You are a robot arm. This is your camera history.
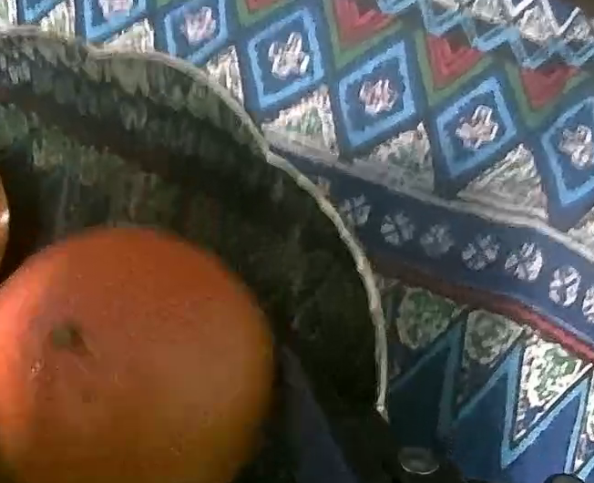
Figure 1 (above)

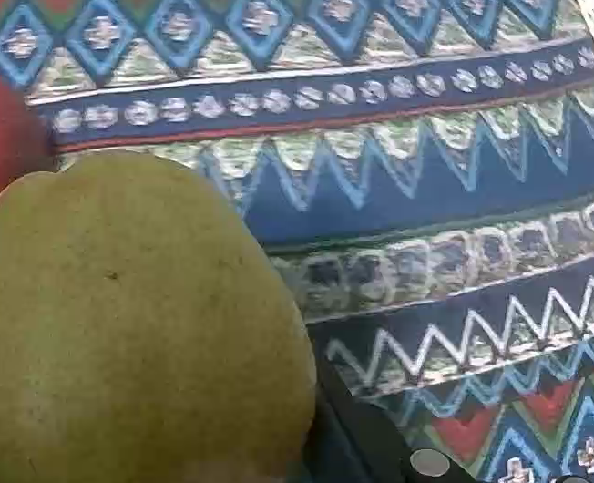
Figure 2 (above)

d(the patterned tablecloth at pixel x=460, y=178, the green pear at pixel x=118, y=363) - 18.4cm
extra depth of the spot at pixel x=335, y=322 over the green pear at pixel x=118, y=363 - 12.9cm
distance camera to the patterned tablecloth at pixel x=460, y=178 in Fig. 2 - 22.4cm
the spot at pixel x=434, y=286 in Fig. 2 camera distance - 20.7cm
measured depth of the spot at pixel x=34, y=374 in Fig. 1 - 10.0cm
